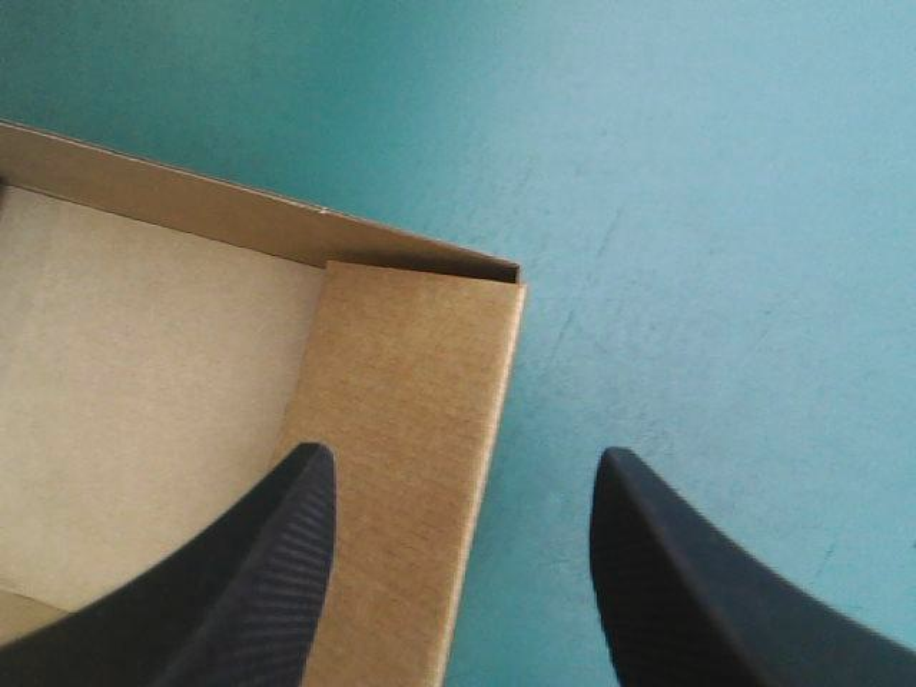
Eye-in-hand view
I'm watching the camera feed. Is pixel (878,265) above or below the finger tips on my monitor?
above
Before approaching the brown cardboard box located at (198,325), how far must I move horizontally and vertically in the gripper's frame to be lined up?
left by 12.0 cm / down by 4.8 cm
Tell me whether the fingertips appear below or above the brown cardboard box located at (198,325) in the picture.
below
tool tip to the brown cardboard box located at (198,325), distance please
23.6 cm
